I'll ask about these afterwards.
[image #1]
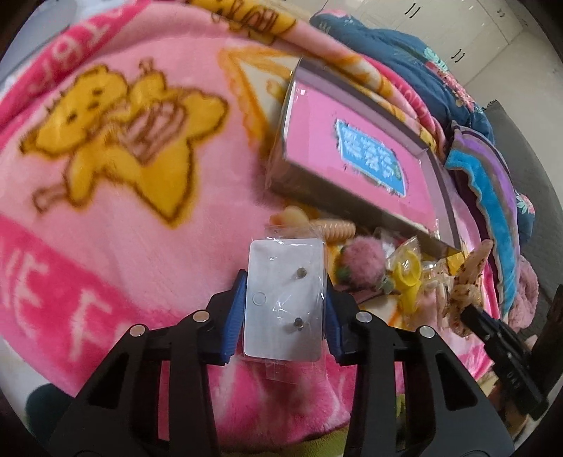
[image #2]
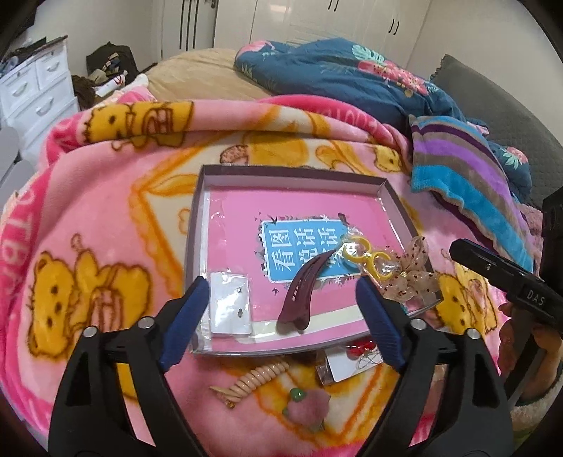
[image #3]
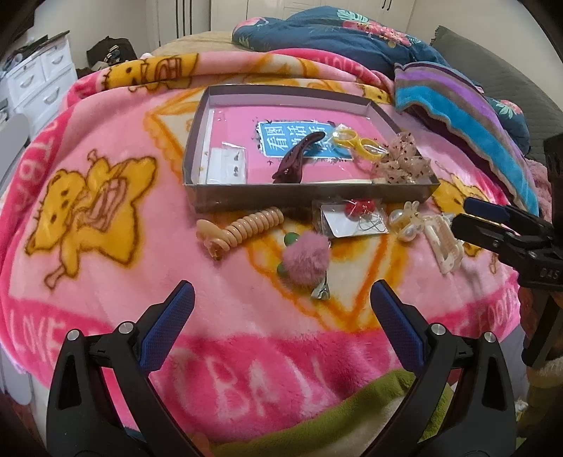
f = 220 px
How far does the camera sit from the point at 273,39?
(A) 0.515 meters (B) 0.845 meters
A
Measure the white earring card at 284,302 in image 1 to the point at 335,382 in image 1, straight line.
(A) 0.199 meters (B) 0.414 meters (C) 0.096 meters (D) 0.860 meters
C
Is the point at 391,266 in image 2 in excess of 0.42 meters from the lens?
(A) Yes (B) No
B
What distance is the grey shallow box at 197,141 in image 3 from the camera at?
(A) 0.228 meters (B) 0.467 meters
A
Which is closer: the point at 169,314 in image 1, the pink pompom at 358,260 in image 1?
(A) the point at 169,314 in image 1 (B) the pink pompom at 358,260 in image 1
A
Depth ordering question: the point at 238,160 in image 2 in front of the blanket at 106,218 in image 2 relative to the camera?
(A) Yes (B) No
B
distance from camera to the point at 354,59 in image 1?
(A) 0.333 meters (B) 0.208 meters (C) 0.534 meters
A
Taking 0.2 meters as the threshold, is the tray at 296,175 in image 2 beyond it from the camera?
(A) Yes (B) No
A
